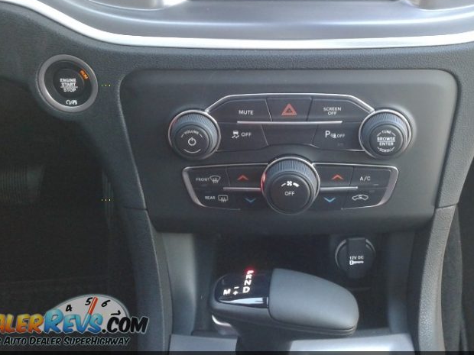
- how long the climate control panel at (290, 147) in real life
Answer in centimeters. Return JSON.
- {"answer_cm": 26.6}
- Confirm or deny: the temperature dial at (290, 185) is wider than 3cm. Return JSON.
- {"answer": true}
